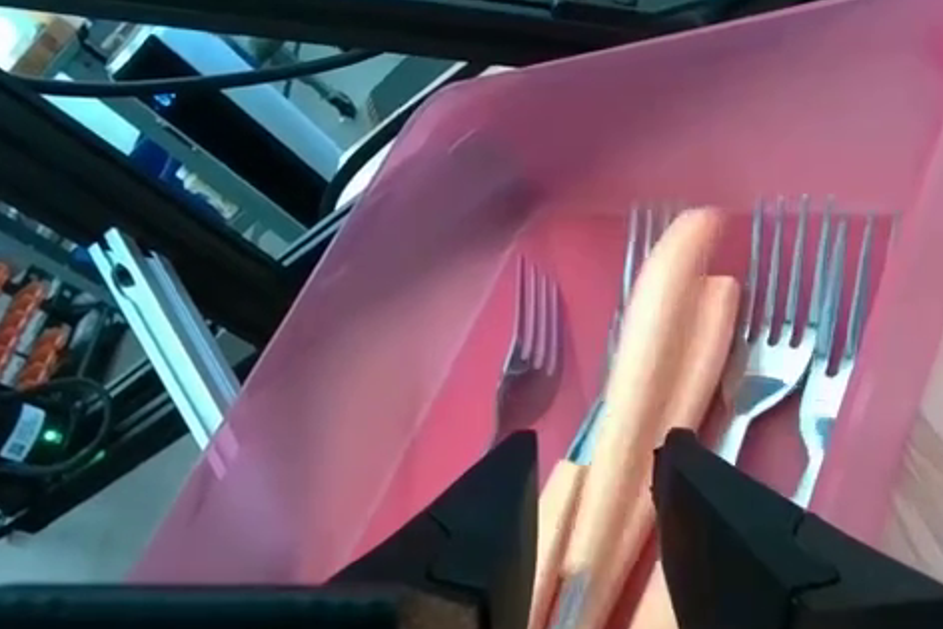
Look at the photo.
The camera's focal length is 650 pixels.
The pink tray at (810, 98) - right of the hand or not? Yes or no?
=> yes
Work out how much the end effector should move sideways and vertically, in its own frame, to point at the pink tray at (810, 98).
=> right: 5.9 centimetres / up: 5.8 centimetres
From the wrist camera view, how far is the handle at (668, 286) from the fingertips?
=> 9.0 centimetres
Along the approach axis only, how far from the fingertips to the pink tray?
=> 7.8 centimetres
